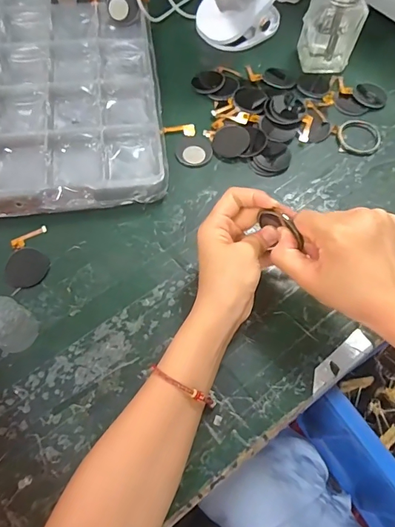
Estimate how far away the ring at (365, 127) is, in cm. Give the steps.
Endpoints: (336, 137), (381, 137)
Real size ≈ 5.2 cm
Apparent size = 381 - 336 = 45 px
Focal length ≈ 420 px
Distance = focal length × real size / apparent size = 420 × 5.2 / 45 = 48.5 cm
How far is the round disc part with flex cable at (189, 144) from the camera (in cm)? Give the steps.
Endpoints: (175, 125), (201, 166)
Real size ≈ 5.5 cm
Apparent size = √((201 - 175)² + (166 - 125)²) = 49 px
Distance = focal length × real size / apparent size = 420 × 5.5 / 49 = 47.1 cm
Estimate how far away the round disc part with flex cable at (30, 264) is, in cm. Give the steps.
Endpoints: (44, 225), (10, 295)
Real size ≈ 7.7 cm
Apparent size = √((44 - 10)² + (295 - 225)²) = 78 px
Distance = focal length × real size / apparent size = 420 × 7.7 / 78 = 41.5 cm
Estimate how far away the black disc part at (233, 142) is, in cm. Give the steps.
Endpoints: (211, 142), (250, 142)
Real size ≈ 4.4 cm
Apparent size = 250 - 211 = 39 px
Distance = focal length × real size / apparent size = 420 × 4.4 / 39 = 47.4 cm
